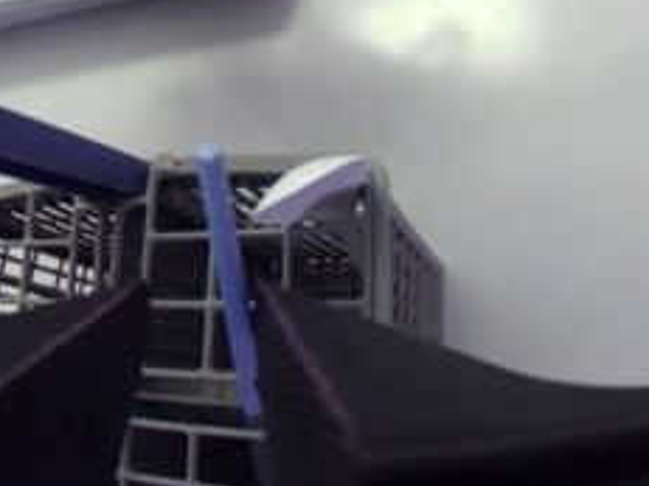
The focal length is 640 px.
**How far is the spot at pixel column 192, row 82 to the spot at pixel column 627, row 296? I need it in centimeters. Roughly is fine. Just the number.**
23

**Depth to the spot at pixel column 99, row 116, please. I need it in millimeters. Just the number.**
330

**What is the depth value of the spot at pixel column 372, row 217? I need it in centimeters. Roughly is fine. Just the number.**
14

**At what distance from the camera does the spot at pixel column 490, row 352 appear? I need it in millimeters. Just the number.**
244

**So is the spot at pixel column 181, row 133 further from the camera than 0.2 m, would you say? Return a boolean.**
True

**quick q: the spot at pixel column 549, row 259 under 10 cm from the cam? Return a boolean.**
False

